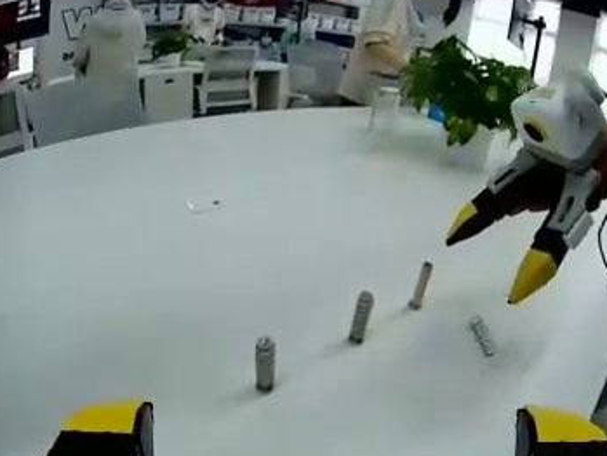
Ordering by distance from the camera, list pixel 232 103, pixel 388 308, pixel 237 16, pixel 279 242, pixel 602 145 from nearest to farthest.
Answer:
pixel 602 145, pixel 388 308, pixel 279 242, pixel 232 103, pixel 237 16

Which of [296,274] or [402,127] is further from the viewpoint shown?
[402,127]

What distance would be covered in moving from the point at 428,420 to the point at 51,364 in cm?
35.3

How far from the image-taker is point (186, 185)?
0.64m

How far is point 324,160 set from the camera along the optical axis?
812 millimetres

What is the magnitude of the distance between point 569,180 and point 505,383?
0.20m

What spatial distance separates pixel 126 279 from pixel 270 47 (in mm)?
4687

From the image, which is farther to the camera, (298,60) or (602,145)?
(298,60)

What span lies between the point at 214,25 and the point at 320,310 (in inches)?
181.23

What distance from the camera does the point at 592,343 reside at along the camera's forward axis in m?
0.34

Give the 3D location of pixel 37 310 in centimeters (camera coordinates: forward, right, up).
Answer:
(33.3, -30.8, -8.9)

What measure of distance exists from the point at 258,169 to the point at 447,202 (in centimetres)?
38.0

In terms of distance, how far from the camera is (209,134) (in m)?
0.95

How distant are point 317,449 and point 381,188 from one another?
0.54 m

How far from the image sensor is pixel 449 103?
79.3 centimetres

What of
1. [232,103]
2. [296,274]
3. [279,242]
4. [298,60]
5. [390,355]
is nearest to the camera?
[390,355]

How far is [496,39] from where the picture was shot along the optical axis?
4819 mm

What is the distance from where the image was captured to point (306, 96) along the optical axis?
2.26 metres

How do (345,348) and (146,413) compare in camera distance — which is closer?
(146,413)

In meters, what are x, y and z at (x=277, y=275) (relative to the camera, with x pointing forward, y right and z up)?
(0.434, -0.031, -0.057)

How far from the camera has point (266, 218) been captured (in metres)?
0.56

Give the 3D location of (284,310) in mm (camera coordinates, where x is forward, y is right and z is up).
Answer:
(382, -21, -87)

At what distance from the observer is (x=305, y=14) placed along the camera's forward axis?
3.97 meters
